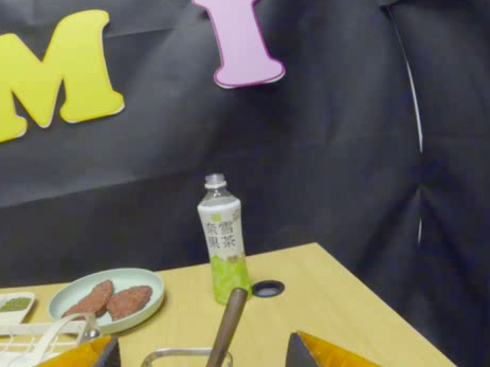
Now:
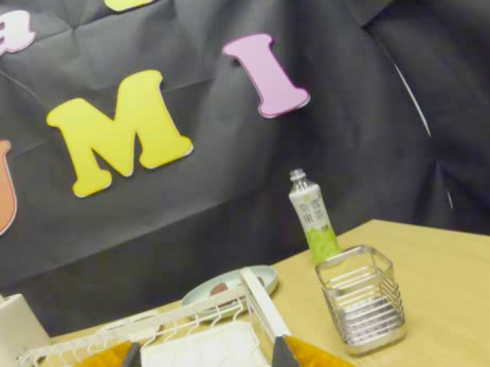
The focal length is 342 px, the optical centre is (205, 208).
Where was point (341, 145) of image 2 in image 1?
[309, 138]
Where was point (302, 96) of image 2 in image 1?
[274, 70]
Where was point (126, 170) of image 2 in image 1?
[43, 121]
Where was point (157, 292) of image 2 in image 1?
[51, 267]
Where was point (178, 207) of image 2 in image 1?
[87, 176]
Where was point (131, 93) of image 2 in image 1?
[69, 33]
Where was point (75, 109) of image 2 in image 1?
[4, 45]
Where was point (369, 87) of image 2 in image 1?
[366, 77]
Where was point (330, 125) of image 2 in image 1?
[303, 112]
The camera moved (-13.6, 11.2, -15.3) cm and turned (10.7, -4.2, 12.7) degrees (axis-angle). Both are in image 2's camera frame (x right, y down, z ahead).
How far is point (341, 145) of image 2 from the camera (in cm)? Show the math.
In image 1: (309, 138)
Lens distortion: too large to triangulate
Depth by eye ~ 92.8 cm
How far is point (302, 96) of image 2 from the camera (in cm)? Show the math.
In image 1: (274, 70)
Lens distortion: too large to triangulate
Depth by eye ~ 92.5 cm
